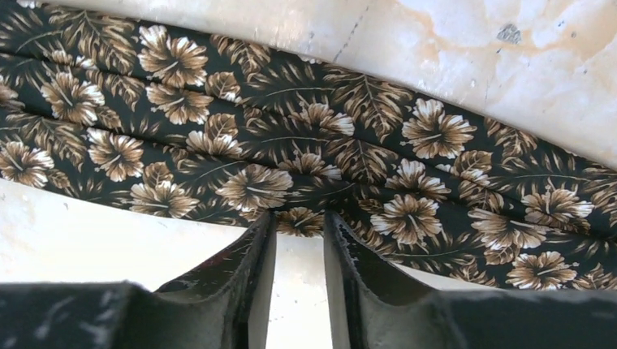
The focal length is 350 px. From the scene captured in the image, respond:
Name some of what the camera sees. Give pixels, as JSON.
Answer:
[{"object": "tie", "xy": [330, 135]}]

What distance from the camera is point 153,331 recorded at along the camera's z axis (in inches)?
1.34

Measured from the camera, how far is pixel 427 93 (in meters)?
0.13

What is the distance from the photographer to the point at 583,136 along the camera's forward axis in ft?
0.42

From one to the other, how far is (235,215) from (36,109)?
9.0 centimetres

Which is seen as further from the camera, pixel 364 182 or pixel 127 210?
pixel 127 210

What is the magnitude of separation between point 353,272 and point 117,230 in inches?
5.11

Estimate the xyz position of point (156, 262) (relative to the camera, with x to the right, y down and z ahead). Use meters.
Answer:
(-0.074, 0.043, 0.170)

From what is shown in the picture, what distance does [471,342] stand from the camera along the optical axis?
0.03 metres

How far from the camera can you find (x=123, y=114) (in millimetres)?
135

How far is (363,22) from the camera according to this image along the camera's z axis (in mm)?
120

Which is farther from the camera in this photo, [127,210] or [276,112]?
[127,210]

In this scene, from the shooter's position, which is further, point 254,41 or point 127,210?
point 127,210

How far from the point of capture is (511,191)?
0.440 feet

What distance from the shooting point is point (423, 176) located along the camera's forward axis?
5.30 inches

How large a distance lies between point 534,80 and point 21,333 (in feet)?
0.48

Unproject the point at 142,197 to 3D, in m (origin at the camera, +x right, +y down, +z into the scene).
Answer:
(-0.070, 0.010, 0.148)

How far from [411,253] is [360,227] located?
0.079ft
